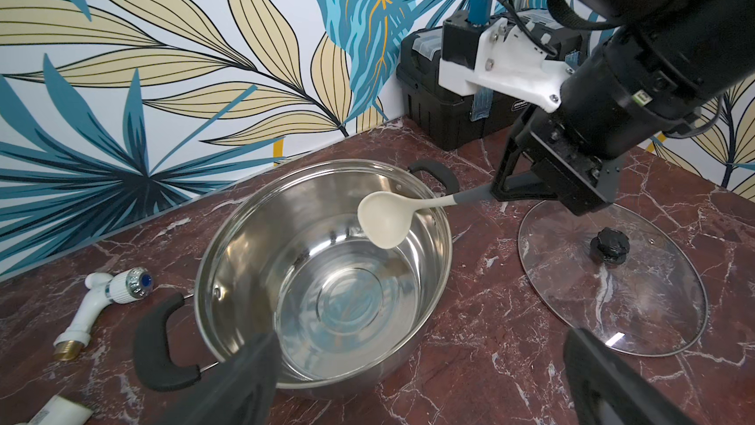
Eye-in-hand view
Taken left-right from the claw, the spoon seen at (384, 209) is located 5.0 centimetres to the left.
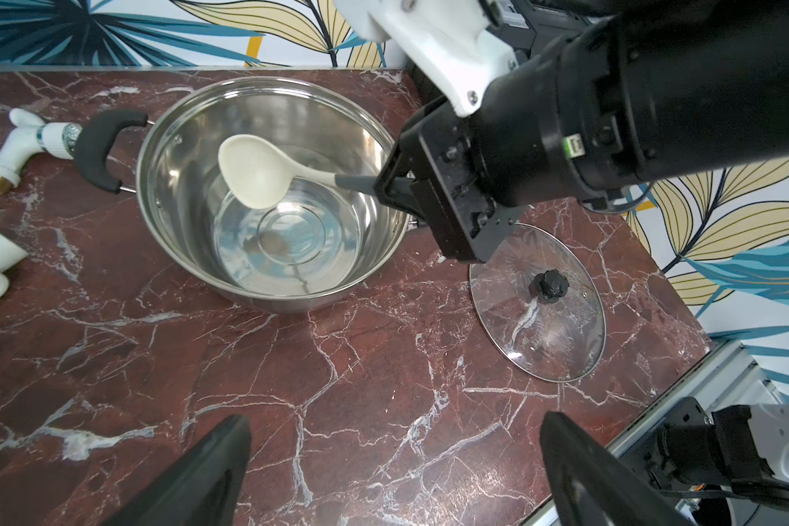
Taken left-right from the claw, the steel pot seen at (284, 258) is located 14.1 centimetres to the left.
